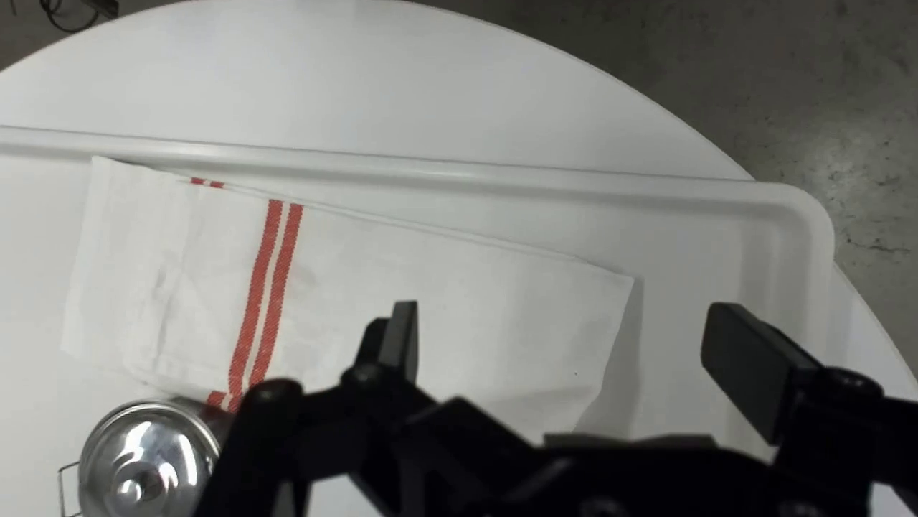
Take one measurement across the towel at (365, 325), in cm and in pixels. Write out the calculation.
True span ~ 37.5 cm
Edge pixels: (74, 265), (602, 375)
Span in the image = sqrt((602 - 74)**2 + (375 - 265)**2) = 539 px
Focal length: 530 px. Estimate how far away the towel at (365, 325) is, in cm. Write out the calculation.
Depth = focal length * true span / span in the image = 530 * 37.5 / 539 = 36.9 cm
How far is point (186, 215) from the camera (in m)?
0.366
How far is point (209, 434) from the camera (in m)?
0.330
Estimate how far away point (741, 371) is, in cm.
14.2
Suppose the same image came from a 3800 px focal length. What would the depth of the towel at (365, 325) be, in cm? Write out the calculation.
Depth = focal length * true span / span in the image = 3800 * 37.5 / 539 = 264.4 cm
